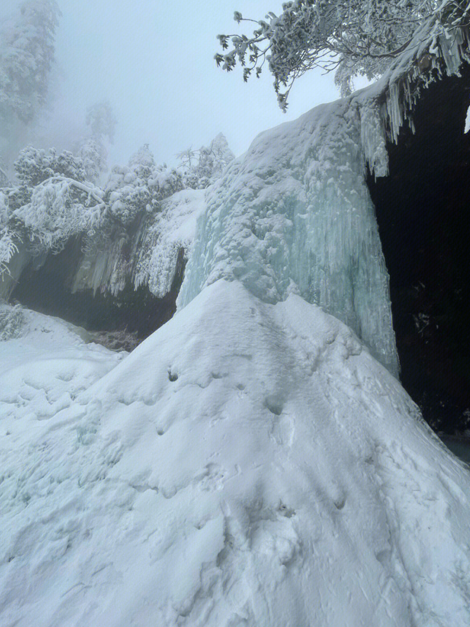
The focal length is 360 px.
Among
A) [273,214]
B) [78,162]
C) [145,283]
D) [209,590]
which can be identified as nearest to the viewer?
[209,590]

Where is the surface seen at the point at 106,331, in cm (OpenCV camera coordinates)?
(-367, 48, 1088)

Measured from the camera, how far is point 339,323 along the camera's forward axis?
4006 millimetres

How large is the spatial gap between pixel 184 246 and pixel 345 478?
710 centimetres

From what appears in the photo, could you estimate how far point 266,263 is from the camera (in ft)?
13.8

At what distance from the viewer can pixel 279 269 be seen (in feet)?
14.0

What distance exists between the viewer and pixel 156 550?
2181 millimetres

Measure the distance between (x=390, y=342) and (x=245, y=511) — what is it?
2790mm

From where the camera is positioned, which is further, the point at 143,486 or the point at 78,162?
the point at 78,162

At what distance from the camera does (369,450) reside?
9.46ft

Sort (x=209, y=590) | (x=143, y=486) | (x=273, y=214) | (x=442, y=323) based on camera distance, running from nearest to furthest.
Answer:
(x=209, y=590) < (x=143, y=486) < (x=273, y=214) < (x=442, y=323)

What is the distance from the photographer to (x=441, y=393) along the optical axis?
7046 millimetres

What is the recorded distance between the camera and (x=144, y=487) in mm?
2504

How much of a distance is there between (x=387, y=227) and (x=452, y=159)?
1.39 meters

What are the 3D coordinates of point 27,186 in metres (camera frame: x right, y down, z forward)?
(-7.35, -4.61, 13.31)

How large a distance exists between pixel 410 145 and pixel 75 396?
5409 mm

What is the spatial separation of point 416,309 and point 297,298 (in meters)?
3.83

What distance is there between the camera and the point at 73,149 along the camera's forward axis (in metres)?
37.4

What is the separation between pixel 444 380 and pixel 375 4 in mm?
6495

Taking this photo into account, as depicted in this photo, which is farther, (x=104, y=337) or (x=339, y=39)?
(x=104, y=337)

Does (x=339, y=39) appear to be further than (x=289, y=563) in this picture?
Yes

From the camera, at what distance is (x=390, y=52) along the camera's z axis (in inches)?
205

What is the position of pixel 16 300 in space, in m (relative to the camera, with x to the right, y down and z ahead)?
(-7.72, -0.52, 13.61)
